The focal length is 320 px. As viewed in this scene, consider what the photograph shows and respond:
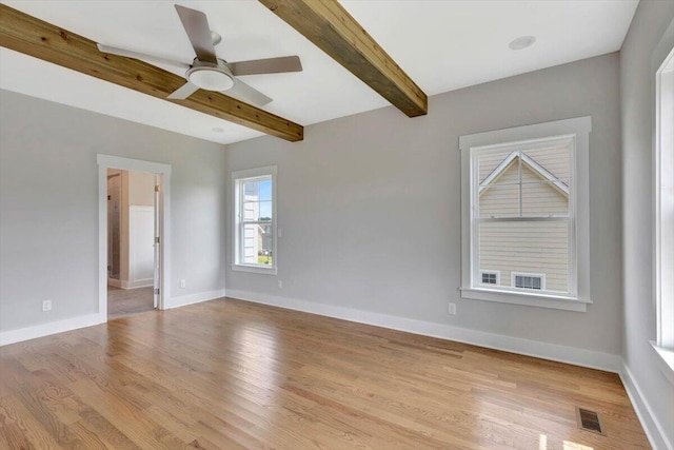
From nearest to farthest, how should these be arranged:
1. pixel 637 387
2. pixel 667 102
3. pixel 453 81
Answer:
pixel 667 102, pixel 637 387, pixel 453 81

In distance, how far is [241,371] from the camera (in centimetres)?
279

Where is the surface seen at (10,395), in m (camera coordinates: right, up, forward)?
(-2.42, -1.26, 2.40)

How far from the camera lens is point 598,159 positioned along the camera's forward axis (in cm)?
281

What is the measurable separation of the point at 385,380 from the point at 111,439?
1868 mm

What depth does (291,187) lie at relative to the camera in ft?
16.2

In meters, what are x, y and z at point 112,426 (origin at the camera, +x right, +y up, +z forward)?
(-1.41, -1.26, 2.03)

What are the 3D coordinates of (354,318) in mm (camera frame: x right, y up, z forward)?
(229, -1233, 4270)

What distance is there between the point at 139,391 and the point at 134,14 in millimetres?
2740

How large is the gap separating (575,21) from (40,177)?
542cm

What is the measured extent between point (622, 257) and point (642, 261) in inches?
27.8

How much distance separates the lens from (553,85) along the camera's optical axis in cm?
301

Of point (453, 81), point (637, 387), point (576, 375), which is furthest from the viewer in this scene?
point (453, 81)

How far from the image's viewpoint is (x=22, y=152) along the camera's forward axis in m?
3.62

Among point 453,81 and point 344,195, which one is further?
point 344,195

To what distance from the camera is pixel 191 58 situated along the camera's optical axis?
290 cm

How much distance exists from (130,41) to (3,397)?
2852mm

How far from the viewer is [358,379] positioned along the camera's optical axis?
2.64m

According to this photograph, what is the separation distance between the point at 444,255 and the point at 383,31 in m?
2.28

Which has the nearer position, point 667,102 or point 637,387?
point 667,102

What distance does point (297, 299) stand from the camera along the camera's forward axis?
4867 mm

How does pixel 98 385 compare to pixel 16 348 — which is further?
pixel 16 348

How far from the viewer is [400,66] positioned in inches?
119
